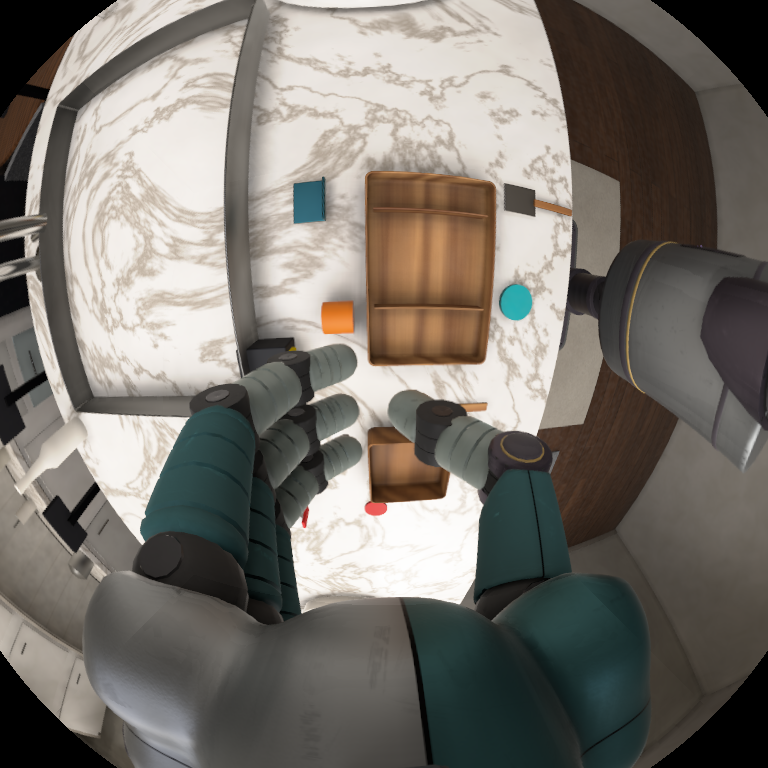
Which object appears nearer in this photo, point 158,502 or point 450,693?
point 450,693

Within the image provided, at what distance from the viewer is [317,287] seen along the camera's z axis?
0.367 m

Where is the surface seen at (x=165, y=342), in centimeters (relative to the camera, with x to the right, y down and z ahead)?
(-37.6, -7.1, 38.0)

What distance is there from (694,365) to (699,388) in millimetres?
37

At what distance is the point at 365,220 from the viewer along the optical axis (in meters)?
0.303

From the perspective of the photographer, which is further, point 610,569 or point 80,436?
point 610,569

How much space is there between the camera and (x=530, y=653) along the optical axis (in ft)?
0.094

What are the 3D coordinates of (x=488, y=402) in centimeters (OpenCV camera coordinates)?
(17.9, 3.2, 46.1)

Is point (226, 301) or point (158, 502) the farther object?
point (226, 301)

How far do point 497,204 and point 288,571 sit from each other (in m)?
0.459

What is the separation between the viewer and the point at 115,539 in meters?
1.328

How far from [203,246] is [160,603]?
0.447 metres

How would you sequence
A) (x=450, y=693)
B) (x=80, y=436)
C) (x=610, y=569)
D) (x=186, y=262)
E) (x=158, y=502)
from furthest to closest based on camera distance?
(x=610, y=569)
(x=80, y=436)
(x=186, y=262)
(x=158, y=502)
(x=450, y=693)

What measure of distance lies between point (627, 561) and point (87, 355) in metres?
4.793

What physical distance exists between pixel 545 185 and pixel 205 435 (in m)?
0.499

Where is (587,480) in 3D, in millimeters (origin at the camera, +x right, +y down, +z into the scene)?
(1868, 886, 2011)

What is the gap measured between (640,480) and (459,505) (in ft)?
11.101

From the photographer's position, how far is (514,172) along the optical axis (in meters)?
0.300

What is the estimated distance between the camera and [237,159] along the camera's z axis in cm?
24.5

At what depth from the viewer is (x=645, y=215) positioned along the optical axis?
1.055 metres

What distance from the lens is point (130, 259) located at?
1.017 feet

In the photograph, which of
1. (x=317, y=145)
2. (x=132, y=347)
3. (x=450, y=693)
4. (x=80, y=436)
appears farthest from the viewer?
(x=80, y=436)

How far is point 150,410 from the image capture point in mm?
372
